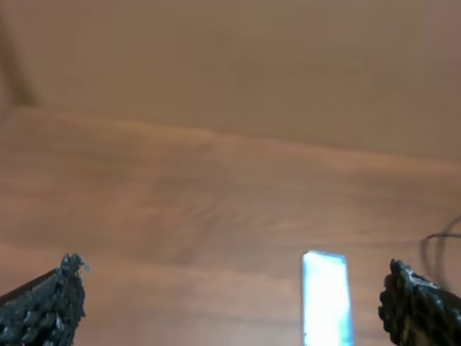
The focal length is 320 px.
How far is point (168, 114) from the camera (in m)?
0.794
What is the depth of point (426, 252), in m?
0.629
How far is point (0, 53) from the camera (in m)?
0.714
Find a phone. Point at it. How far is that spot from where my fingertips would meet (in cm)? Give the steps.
Where the fingertips would meet: pixel (234, 282), depth ≈ 9.5 cm
Phone: pixel (327, 308), depth ≈ 53.1 cm
Forward = object depth - fingertip depth = 53.1 - 9.5 = 43.6 cm
Right of the fingertips ≈ 15.1 cm
Down from the fingertips ≈ 19.8 cm
Distance = √(forward² + right² + down²) = √(43.6² + 15.1² + 19.8²) = 50.2 cm
